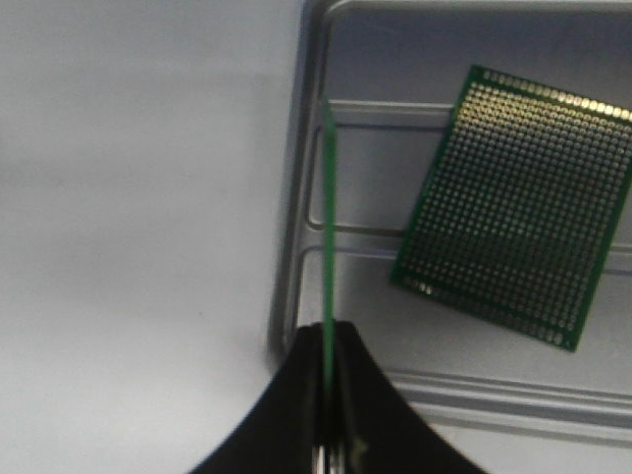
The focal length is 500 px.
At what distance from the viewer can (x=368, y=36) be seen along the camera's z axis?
0.180 m

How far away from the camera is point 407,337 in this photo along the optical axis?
162 millimetres

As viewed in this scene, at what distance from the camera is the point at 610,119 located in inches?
6.42

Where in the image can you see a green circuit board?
(329,227)

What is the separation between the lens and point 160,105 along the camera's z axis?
19.0 cm

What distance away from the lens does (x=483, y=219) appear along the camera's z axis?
16.4 cm

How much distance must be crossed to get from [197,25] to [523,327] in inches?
6.30

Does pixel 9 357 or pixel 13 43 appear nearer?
pixel 9 357

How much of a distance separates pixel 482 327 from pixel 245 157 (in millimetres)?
100

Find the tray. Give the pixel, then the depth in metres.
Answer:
(301,197), 0.173 metres

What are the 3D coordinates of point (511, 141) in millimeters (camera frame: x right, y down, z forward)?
(65, -32, 167)

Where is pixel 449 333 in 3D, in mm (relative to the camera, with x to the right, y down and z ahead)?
(43, 31, 160)

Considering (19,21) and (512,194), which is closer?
(512,194)

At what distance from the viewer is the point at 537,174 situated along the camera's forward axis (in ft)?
0.536

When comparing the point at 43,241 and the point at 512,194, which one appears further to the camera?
the point at 43,241

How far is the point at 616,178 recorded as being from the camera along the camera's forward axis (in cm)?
16.0

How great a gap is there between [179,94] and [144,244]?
0.190 feet

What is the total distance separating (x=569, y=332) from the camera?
0.508 feet

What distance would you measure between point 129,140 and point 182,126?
0.021m
